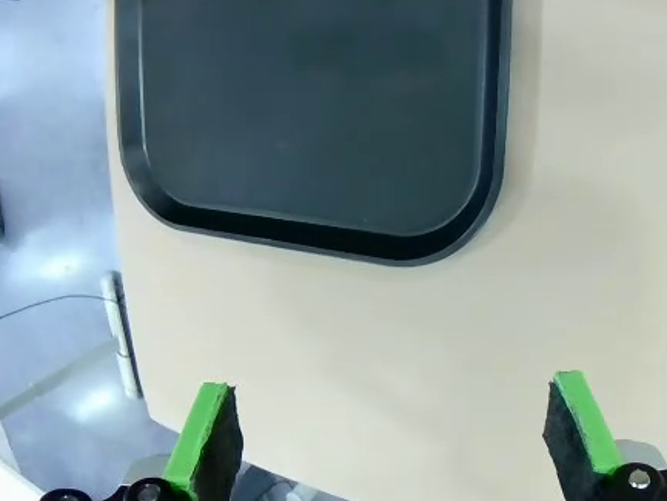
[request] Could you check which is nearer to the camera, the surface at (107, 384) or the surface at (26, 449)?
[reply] the surface at (107, 384)
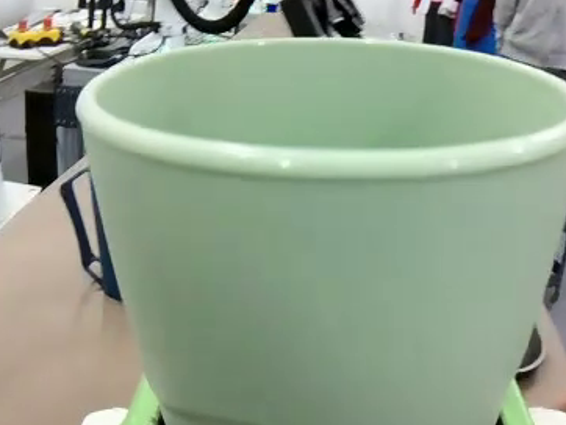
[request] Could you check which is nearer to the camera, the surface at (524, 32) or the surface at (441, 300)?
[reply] the surface at (441, 300)
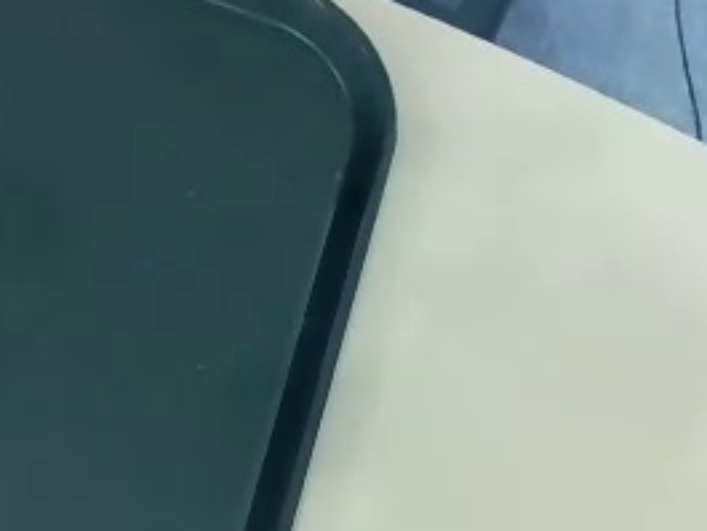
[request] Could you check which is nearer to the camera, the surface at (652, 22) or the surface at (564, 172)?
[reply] the surface at (564, 172)
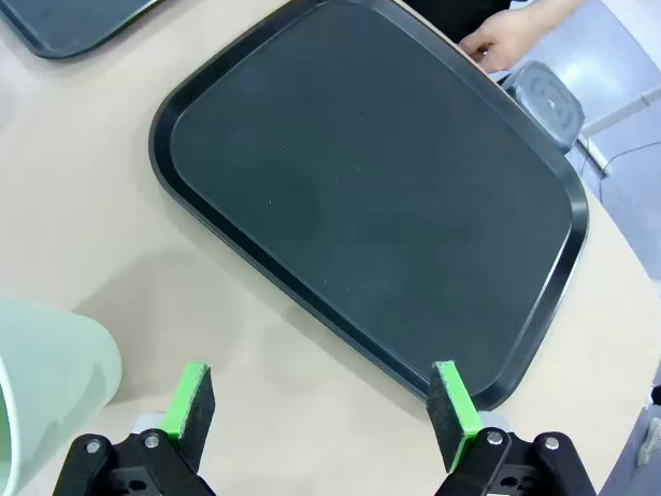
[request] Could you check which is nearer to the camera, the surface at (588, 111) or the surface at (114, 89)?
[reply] the surface at (114, 89)
